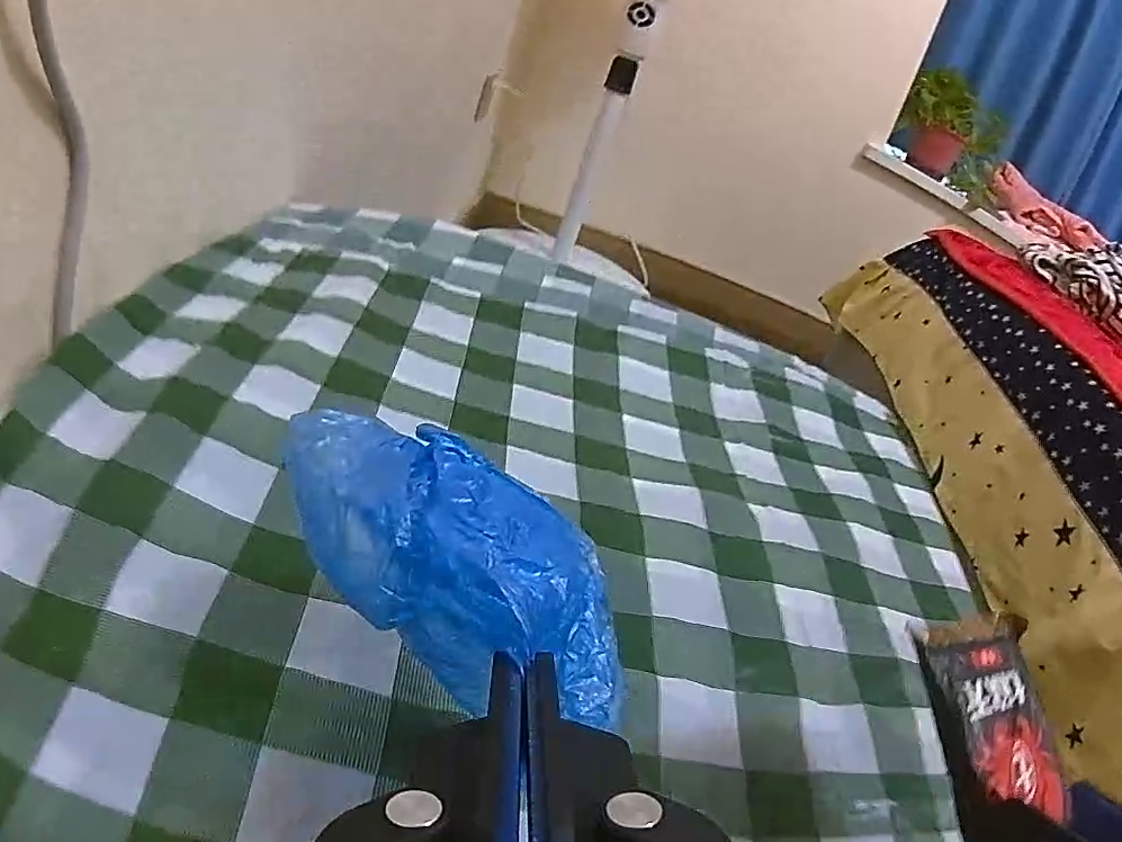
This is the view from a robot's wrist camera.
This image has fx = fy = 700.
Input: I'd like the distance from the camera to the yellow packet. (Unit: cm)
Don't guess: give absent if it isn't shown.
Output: absent
Input: Point to a green-checked tablecloth. Don't guess: give absent if it isn't shown.
Output: (98, 666)
Input: Locate the snack packet with one point. Don't guess: give absent if it isn't shown.
Output: (998, 706)
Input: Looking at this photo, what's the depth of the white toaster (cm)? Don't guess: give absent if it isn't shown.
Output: absent
Input: Check the length of the crumpled blue plastic bag. (Unit: cm)
Don't guess: give absent if it isn't shown.
Output: 9.1
